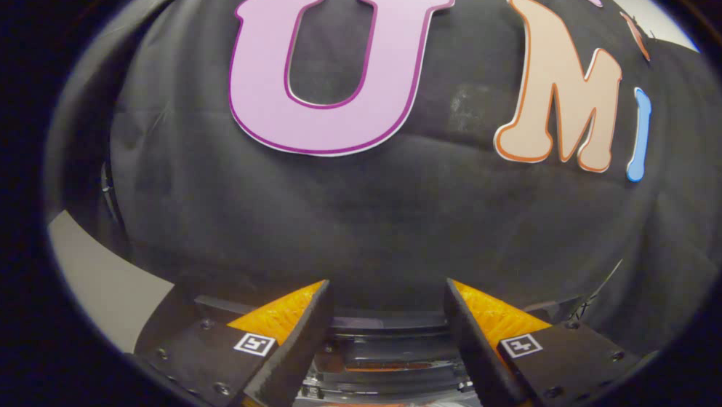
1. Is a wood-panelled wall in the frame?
No.
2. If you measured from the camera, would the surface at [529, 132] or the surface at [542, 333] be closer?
The surface at [542, 333].
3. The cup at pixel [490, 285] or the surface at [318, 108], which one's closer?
I can't tell, because I don't see any cup.
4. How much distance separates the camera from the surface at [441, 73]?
229 mm.
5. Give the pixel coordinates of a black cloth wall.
[392, 212]
